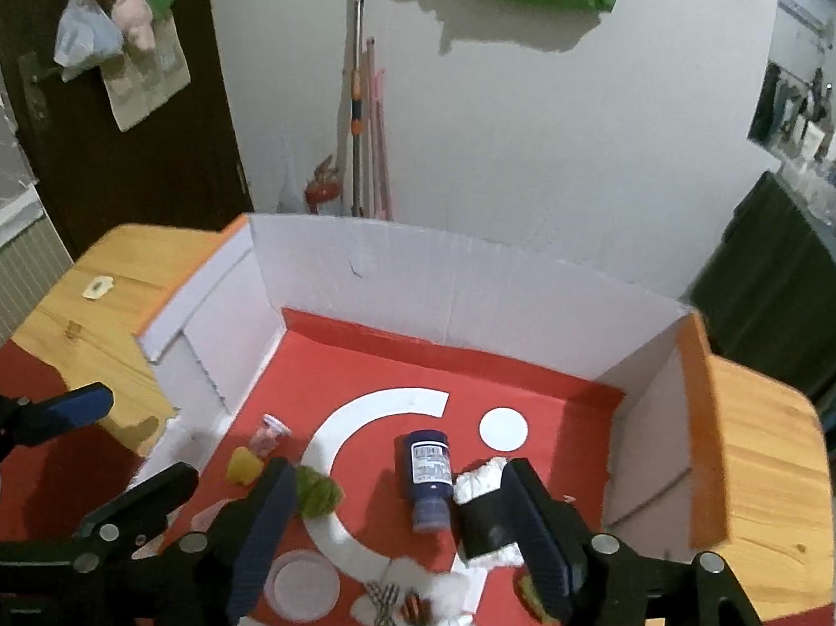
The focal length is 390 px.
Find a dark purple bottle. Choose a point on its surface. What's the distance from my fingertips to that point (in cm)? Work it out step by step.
Where the fingertips would meet: pixel (400, 472), depth ≈ 12.9 cm
Dark purple bottle: pixel (429, 470), depth ≈ 21.1 cm
Forward = object depth - fingertip depth = 21.1 - 12.9 = 8.2 cm
Right of the fingertips ≈ 1.7 cm
Down from the fingertips ≈ 2.2 cm
Distance = sqrt(forward^2 + right^2 + down^2) = sqrt(8.2^2 + 1.7^2 + 2.2^2) = 8.7 cm
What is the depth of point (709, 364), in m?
0.15
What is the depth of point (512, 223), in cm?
118.5
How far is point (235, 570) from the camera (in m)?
0.07
